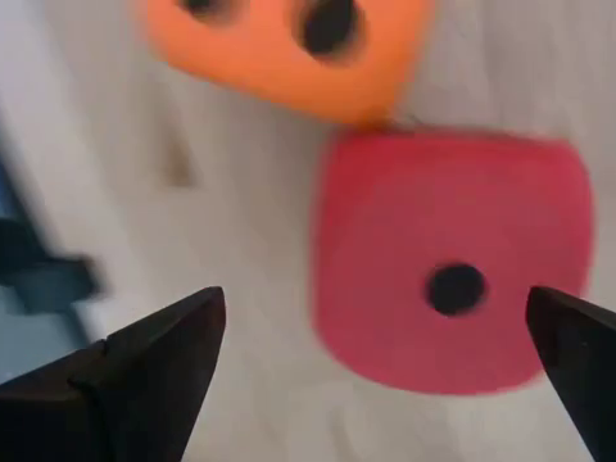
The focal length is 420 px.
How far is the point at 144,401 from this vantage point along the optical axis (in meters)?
0.072

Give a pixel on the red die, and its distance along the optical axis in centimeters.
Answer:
[451, 258], 11.8 centimeters

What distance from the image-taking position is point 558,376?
0.089 meters

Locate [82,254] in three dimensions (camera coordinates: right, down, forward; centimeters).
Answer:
(-11.8, 1.3, 22.5)

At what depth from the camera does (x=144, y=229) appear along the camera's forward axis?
0.216 m

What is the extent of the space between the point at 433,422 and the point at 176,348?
192 millimetres

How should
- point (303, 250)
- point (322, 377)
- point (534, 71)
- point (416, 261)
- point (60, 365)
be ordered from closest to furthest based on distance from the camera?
1. point (60, 365)
2. point (416, 261)
3. point (534, 71)
4. point (303, 250)
5. point (322, 377)

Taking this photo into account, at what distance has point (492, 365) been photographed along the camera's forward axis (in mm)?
126

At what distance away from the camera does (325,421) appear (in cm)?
23.6

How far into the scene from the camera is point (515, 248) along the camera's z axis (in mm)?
115

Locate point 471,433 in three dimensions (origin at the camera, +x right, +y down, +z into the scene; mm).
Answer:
(92, 113, 225)

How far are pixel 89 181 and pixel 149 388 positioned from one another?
16.9 centimetres

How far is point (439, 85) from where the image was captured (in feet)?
0.577

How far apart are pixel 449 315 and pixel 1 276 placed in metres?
0.237

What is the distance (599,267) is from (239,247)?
175 mm

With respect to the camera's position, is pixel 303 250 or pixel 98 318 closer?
pixel 303 250

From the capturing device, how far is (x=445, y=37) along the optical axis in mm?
170

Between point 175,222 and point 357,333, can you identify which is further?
point 175,222
